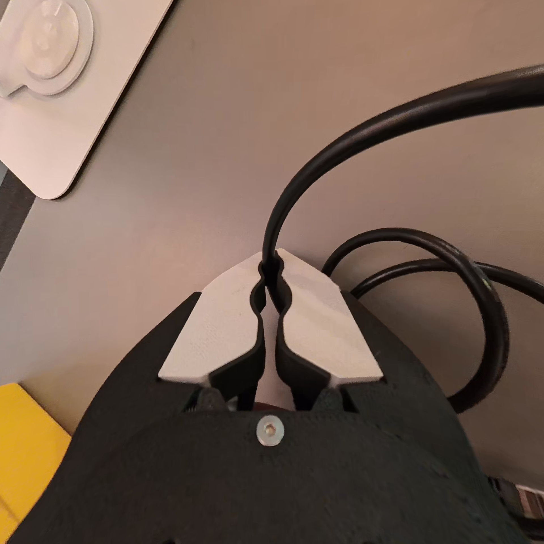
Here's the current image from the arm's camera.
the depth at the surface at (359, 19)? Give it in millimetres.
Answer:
around 139 millimetres
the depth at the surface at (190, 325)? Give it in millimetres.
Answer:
around 79 millimetres
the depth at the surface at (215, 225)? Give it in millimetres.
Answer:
around 163 millimetres
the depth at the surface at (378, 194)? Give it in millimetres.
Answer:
around 136 millimetres
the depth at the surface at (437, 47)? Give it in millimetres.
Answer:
around 129 millimetres
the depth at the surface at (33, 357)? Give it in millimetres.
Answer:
around 207 millimetres
